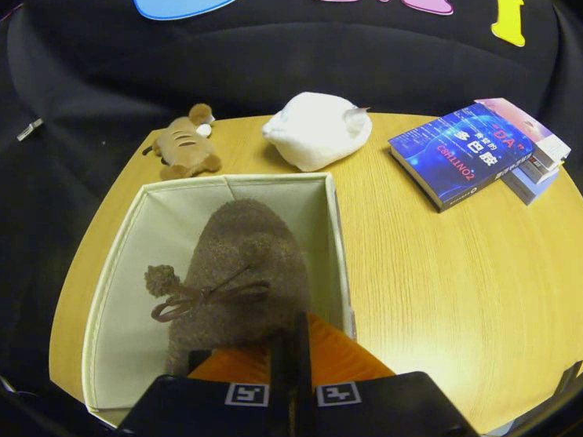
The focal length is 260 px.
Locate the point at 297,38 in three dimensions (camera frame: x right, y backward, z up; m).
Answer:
(0.013, -0.429, 0.449)

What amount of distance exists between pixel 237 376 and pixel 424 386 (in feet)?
0.22

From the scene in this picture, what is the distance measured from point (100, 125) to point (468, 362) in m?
1.03

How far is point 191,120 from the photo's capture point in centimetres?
51.3

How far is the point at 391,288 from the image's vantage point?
1.020ft

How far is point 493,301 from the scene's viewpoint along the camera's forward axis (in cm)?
26.0

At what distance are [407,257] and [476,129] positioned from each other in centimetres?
31.7

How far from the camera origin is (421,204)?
0.38 metres

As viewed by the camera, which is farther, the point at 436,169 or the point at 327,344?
the point at 436,169

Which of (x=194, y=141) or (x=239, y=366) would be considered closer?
(x=239, y=366)

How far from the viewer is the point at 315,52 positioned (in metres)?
0.46

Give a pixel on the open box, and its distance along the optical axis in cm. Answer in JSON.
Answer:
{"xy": [103, 297], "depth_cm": 16.1}

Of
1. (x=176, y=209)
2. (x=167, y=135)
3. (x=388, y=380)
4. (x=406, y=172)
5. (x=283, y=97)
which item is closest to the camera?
(x=388, y=380)

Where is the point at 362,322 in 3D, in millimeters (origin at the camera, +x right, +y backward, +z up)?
(89, -291, -151)

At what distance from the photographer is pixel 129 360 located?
6.22 inches

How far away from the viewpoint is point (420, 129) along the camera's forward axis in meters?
0.41

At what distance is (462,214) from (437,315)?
0.19 m

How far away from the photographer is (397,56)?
452 millimetres
